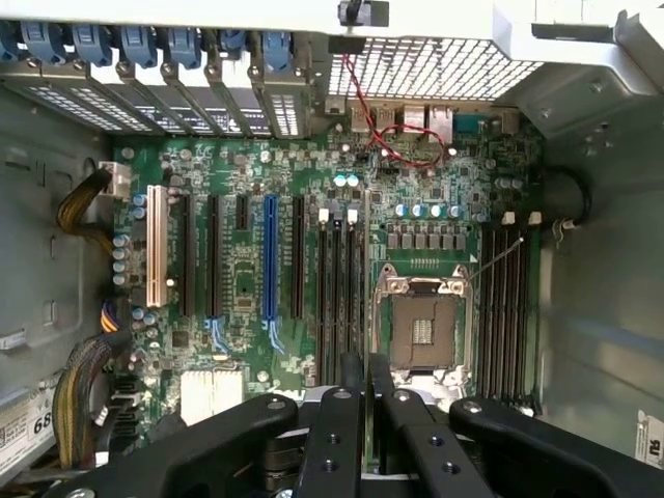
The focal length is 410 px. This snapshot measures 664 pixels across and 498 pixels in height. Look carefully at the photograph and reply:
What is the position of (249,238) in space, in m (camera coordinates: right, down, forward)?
(-0.062, -0.012, 0.309)

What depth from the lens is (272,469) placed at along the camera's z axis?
0.10 m

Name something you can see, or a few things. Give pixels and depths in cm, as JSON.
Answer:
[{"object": "CPU socket", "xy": [420, 332], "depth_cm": 31.5}]

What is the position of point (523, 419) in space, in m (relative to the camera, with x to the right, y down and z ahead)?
(0.046, 0.039, 0.096)

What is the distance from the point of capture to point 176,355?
30.9 centimetres

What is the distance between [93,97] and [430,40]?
0.582 feet

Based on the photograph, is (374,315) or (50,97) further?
(374,315)

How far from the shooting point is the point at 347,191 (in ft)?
1.02

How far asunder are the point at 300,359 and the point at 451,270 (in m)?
0.14

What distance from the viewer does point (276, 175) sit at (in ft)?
1.01

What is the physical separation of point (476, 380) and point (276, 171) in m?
0.23

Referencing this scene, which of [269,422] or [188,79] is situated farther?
[188,79]

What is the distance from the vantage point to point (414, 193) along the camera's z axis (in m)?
0.31

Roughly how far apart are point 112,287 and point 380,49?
24.9cm

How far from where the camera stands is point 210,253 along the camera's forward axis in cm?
30.0

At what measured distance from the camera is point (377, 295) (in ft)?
1.03

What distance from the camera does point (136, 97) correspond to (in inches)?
8.77

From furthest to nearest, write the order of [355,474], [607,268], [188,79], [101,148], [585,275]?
[101,148] → [585,275] → [607,268] → [188,79] → [355,474]
